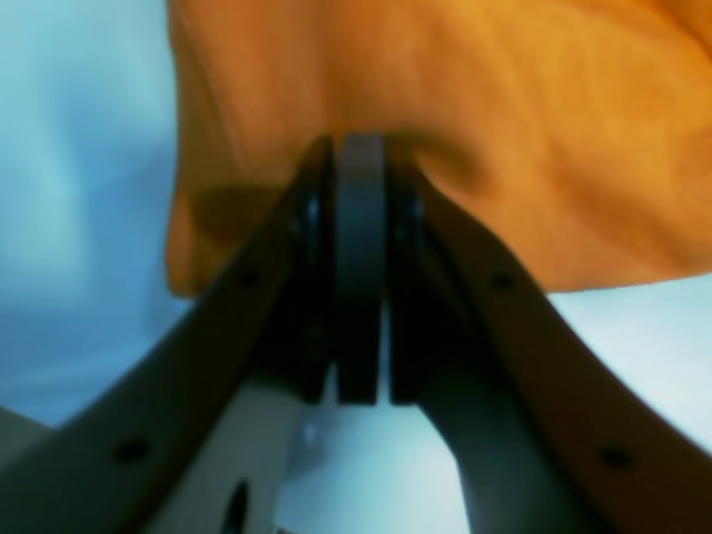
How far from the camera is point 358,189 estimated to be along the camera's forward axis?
0.093 m

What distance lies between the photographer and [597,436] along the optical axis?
5.9 cm

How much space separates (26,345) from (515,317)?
0.101 m

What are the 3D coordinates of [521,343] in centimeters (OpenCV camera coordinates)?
(1.9, 0.9, 7.2)

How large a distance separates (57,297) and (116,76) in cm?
4.5

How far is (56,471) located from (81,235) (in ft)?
0.243

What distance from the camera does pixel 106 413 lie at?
6.3 cm

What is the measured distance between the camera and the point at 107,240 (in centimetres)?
12.1

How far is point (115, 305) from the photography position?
12.4cm

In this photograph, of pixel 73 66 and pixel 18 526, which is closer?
pixel 18 526

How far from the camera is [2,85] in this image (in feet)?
0.370

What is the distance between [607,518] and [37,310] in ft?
0.368

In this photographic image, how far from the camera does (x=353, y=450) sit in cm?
13.0

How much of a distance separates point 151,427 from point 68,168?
7.5cm

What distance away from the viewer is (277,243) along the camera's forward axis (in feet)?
0.298

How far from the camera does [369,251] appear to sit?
3.62 inches

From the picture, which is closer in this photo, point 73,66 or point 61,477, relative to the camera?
point 61,477

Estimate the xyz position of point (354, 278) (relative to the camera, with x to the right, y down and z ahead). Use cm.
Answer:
(0.0, 0.2, 9.2)

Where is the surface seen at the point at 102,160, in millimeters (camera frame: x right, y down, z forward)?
(-49, -21, 118)
